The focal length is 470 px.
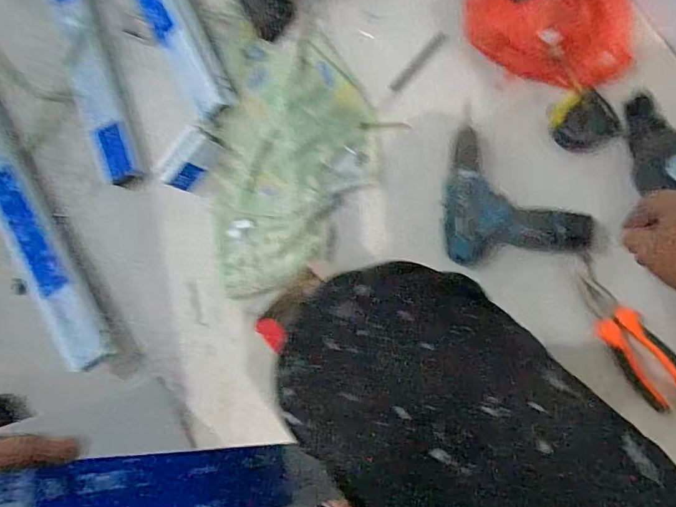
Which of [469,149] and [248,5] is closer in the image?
[469,149]

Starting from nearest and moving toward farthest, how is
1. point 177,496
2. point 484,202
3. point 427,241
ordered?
point 177,496 → point 484,202 → point 427,241

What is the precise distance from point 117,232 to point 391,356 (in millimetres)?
630

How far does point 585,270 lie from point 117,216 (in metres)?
0.73

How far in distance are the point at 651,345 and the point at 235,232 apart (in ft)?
1.94

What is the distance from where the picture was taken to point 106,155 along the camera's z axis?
771mm

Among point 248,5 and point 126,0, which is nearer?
point 248,5

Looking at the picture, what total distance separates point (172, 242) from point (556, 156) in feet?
1.99

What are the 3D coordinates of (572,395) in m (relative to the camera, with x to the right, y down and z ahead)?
(0.171, 0.103, 0.331)

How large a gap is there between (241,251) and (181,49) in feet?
1.02

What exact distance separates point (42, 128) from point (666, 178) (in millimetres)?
938

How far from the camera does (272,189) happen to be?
0.72m

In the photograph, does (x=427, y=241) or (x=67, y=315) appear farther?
(x=67, y=315)

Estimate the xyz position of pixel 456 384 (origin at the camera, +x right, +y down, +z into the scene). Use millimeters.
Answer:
(88, 97, 343)

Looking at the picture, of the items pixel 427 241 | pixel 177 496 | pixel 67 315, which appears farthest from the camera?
pixel 67 315

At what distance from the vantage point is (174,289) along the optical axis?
2.563ft

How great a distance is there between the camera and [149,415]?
2.528ft

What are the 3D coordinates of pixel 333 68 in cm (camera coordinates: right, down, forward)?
(-0.6, -27.7, 70.2)

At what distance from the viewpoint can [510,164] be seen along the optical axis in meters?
0.68

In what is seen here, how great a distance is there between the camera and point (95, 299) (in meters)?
0.78

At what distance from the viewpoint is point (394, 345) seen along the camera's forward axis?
1.127 ft

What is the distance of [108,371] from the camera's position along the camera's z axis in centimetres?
77.3

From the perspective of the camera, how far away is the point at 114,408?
30.20 inches
